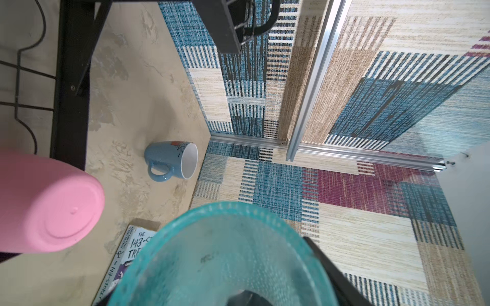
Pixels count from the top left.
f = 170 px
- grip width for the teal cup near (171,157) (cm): 7
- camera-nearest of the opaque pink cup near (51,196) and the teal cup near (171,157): opaque pink cup
